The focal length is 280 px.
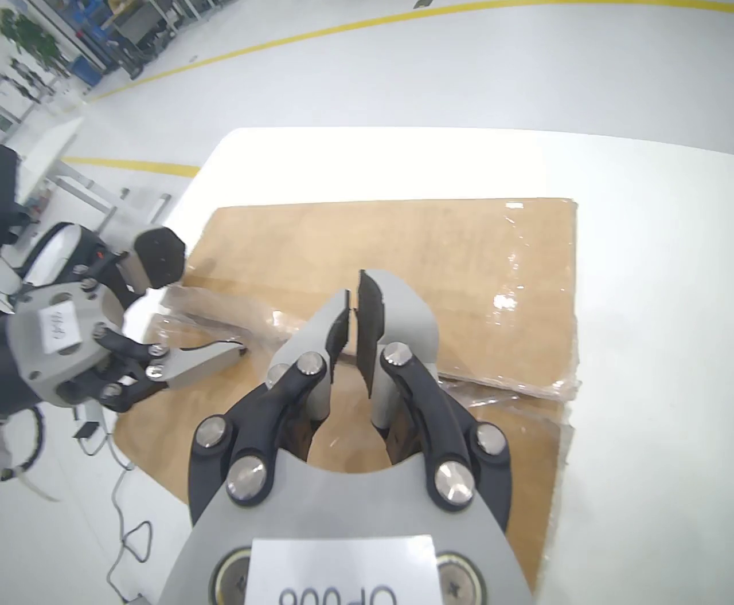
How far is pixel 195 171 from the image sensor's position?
71.99 inches

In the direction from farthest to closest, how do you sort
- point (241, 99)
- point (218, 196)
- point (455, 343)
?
point (241, 99)
point (218, 196)
point (455, 343)

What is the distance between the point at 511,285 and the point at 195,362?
192 mm

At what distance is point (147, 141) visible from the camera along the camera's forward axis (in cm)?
233.8

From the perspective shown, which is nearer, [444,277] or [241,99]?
[444,277]

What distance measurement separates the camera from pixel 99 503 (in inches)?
43.98

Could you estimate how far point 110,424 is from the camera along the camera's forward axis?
4.185ft

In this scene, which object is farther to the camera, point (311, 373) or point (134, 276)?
point (134, 276)

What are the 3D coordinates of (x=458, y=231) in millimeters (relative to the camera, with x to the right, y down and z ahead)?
(62, -38, 173)

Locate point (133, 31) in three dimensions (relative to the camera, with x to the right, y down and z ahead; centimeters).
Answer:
(-306.4, -354.4, 330.1)

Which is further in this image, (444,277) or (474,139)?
(474,139)

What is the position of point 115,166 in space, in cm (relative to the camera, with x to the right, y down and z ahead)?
(-227.6, -116.9, 241.6)

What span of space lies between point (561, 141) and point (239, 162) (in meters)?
0.60

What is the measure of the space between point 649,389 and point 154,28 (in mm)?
5844

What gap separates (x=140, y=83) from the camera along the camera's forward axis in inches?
125.72

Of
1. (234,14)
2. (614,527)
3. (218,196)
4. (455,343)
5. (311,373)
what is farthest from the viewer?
(234,14)

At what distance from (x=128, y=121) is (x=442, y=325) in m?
4.12

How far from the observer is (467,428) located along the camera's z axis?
7.3 centimetres

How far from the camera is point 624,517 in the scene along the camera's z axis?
19.9 centimetres

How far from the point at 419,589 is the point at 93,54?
6.62 m

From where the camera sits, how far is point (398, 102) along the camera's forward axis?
1.38 meters

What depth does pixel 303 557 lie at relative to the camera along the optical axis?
50mm

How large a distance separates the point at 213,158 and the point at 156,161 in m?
2.05
